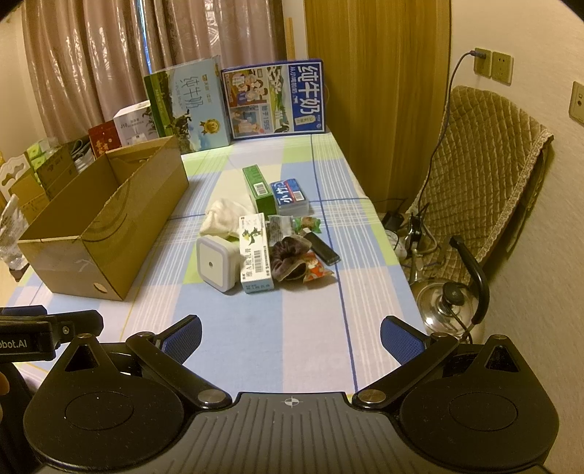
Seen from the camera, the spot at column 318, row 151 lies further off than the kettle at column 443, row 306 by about 20.0 centimetres.
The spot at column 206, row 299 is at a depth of 35.5 centimetres.
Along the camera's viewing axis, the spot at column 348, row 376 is 26.2 centimetres out.
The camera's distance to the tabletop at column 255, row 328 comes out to 31.7 centimetres.
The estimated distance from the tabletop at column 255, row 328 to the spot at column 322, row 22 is 82.9 centimetres.
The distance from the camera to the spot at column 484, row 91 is 52.3 centimetres.
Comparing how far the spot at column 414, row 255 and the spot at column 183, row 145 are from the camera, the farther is the spot at column 183, row 145.
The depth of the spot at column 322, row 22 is 59.0 centimetres.
